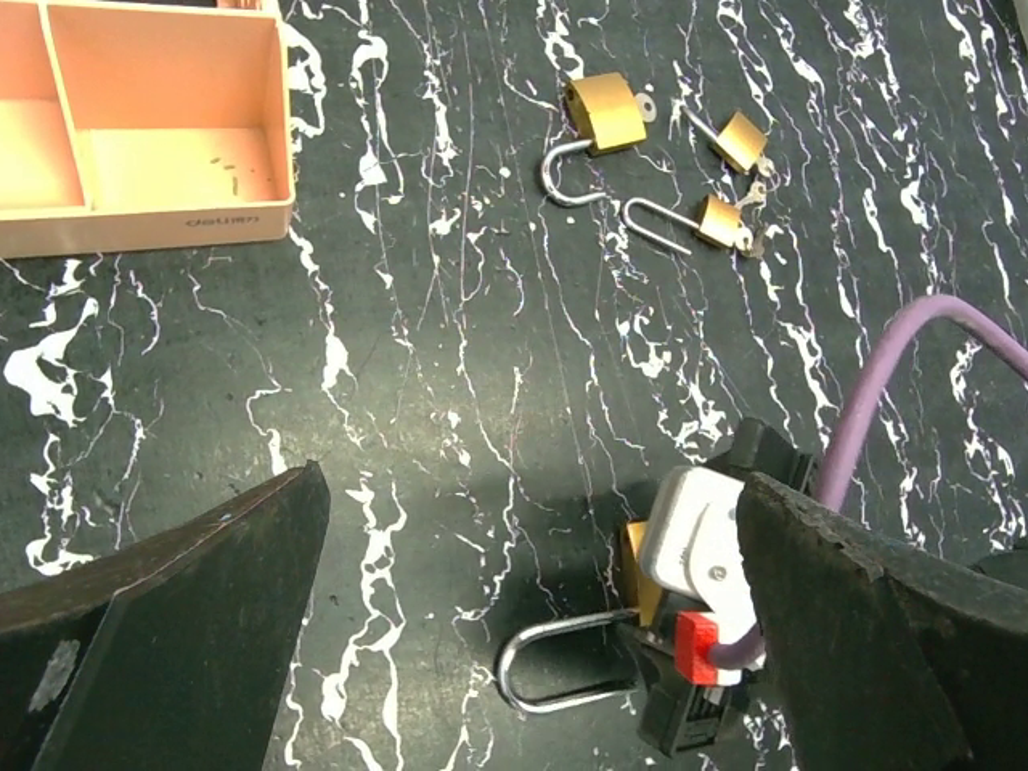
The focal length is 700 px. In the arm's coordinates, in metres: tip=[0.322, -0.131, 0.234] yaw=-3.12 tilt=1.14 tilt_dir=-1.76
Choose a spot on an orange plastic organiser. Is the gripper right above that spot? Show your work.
Orange plastic organiser: pixel (121, 164)
Spot straight below the gripper: (348, 516)
Error right in the picture ≈ -0.117 m
Error up in the picture ≈ 0.163 m
Picture right, in the arm's axes = (cos(yaw), sin(yaw)) = (cos(-3.12), sin(-3.12)) = (-1.000, -0.022)
Picture up, in the arm's axes = (-sin(yaw), cos(yaw)) = (0.022, -1.000)
Move = error right · picture right + error up · picture up = -0.117 · (-1.000, -0.022) + 0.163 · (0.022, -1.000) = (0.121, -0.160) m
Target = tip + move = (0.322, -0.131) + (0.121, -0.160) = (0.443, -0.291) m
Distance to move = √(0.121² + (-0.160)²) = 0.201 m
Lined up (within 0.02 m)? 0.201 ≥ 0.02, so no
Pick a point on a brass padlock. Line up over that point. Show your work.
Brass padlock: pixel (722, 228)
Spot straight below the gripper: (348, 516)
Error right in the picture ≈ 0.228 m
Error up in the picture ≈ 0.191 m
Picture right, in the arm's axes = (cos(yaw), sin(yaw)) = (cos(-3.12), sin(-3.12)) = (-1.000, -0.022)
Picture up, in the arm's axes = (-sin(yaw), cos(yaw)) = (0.022, -1.000)
Move = error right · picture right + error up · picture up = 0.228 · (-1.000, -0.022) + 0.191 · (0.022, -1.000) = (-0.224, -0.196) m
Target = tip + move = (0.322, -0.131) + (-0.224, -0.196) = (0.098, -0.327) m
Distance to move = √((-0.224)² + (-0.196)²) = 0.298 m
Already lined up (within 0.02 m)? 0.298 ≥ 0.02, so no
